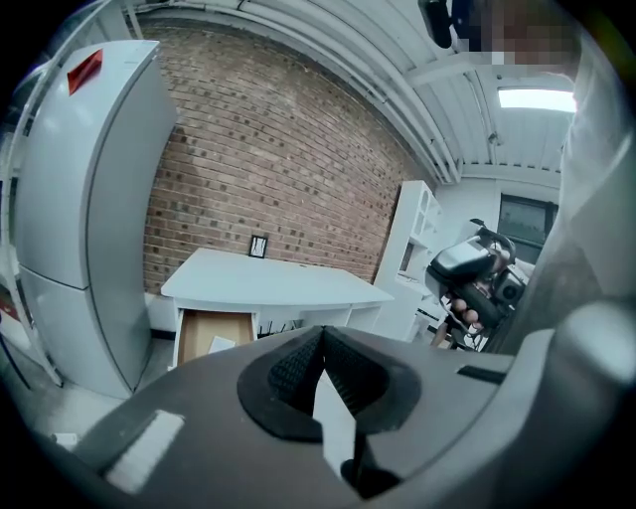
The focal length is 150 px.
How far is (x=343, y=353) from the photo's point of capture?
84mm

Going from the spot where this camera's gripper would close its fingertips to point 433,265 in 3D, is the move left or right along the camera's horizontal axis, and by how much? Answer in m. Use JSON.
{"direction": "right", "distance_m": 0.104}

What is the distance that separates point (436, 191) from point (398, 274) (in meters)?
1.865

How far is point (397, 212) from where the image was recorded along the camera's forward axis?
162.7 cm

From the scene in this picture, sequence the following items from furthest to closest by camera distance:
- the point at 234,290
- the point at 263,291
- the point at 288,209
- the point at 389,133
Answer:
1. the point at 389,133
2. the point at 288,209
3. the point at 263,291
4. the point at 234,290

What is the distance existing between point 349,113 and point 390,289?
1.829m

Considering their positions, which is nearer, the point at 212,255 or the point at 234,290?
the point at 234,290

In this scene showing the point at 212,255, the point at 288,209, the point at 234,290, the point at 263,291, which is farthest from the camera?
the point at 288,209

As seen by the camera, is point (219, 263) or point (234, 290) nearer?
point (234, 290)

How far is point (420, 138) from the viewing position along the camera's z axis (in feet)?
4.844

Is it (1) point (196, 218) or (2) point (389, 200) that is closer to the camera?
(1) point (196, 218)

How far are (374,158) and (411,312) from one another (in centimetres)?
160.9

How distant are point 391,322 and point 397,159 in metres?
1.911

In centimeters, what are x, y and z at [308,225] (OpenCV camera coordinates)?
(-9.5, -22.3, 118.5)

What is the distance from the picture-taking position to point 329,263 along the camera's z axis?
1396 mm

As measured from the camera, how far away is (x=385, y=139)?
1.371 m

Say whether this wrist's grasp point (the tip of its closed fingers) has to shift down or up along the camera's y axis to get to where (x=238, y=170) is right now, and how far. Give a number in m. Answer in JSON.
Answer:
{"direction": "up", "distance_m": 0.581}

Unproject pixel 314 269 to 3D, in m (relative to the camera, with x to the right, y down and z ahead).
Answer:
(-0.046, 0.131, 1.149)

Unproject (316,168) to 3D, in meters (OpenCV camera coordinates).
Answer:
(-0.031, -0.663, 1.089)

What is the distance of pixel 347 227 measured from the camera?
54.88 inches

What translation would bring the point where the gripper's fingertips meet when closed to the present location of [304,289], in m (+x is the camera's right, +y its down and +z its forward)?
(-0.085, 0.125, 0.603)

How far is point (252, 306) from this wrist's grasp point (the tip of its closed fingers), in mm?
514

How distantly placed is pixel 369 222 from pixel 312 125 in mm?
1046

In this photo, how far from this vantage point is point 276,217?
1038 millimetres

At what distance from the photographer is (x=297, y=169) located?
1018mm

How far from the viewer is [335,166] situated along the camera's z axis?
45.90 inches

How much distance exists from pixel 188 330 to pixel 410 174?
2.606m
